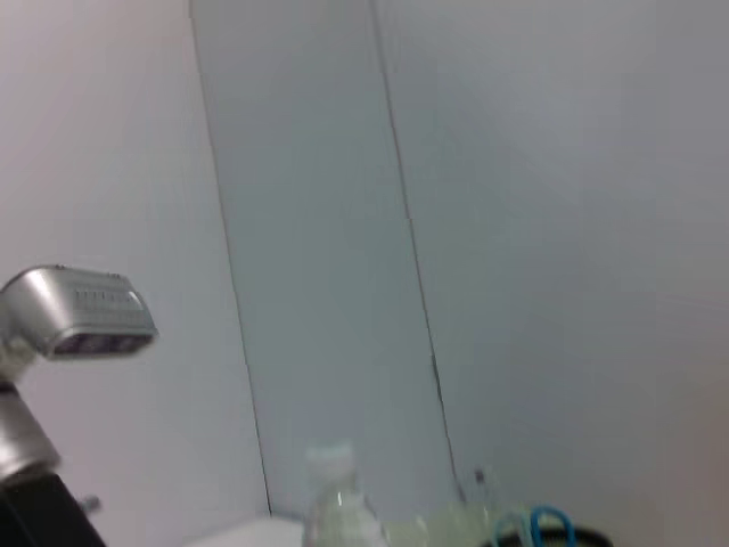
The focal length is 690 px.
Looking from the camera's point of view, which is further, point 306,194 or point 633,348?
point 306,194

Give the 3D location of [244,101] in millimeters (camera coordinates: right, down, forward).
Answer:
(-174, -236, 944)

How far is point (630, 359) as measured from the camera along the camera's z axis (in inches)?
21.87

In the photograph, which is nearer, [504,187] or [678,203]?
[678,203]

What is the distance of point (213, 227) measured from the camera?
100.4 cm

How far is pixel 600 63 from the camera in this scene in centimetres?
55.0

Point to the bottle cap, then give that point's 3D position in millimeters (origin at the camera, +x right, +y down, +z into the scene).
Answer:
[329, 463], at (-27, 119, 436)

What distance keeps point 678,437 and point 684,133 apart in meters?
0.23

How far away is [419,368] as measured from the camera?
0.74 metres

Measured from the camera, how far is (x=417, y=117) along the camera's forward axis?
27.74 inches

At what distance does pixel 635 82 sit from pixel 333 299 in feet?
1.42

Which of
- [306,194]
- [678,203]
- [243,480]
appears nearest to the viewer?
[678,203]

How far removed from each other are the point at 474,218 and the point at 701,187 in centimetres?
21.1

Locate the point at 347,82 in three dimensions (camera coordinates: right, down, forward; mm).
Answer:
(-27, -217, 781)

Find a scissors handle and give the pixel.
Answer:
(546,527)

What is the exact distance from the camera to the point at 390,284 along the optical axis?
76.0 centimetres

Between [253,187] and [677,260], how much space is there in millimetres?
592

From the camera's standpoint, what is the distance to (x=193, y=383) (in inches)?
37.69

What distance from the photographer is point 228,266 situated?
1.01 m
